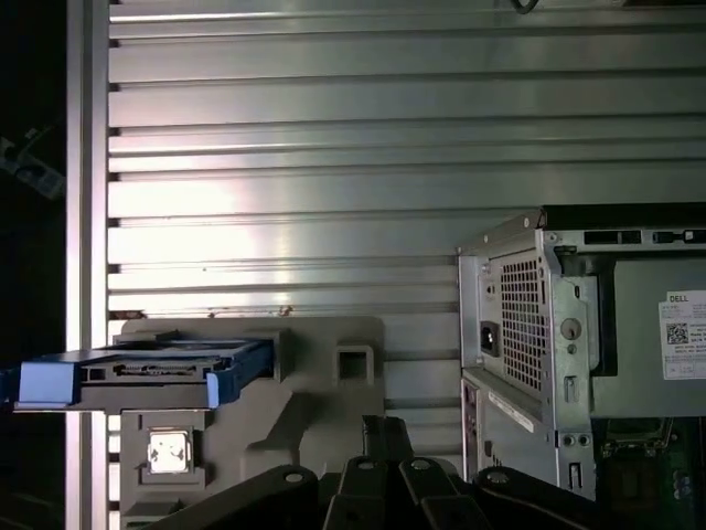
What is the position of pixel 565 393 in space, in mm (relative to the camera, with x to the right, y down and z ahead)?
(94, 55, 193)

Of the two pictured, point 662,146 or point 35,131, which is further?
point 35,131

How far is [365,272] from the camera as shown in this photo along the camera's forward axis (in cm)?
36.7

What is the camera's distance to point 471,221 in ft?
1.21

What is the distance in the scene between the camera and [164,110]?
1.228 ft

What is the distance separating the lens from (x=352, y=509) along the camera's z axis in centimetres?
8.8

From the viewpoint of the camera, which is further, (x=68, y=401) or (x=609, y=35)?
(x=609, y=35)

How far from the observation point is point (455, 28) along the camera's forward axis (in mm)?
376

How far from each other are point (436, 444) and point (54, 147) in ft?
4.29

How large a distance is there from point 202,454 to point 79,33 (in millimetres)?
375

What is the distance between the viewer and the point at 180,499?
34.8 cm

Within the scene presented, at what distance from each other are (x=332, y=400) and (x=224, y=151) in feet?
0.75

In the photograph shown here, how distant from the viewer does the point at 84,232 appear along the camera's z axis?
370mm

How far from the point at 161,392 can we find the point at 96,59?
0.32 meters

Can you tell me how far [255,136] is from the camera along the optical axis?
0.37 meters

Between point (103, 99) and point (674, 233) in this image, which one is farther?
point (103, 99)

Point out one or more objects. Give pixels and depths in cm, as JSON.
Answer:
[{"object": "grey holder block", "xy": [320, 370], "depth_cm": 35.8}, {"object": "disk", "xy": [145, 373], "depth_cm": 21.2}]

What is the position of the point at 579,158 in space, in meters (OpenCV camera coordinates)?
(0.194, -0.096, 0.370)
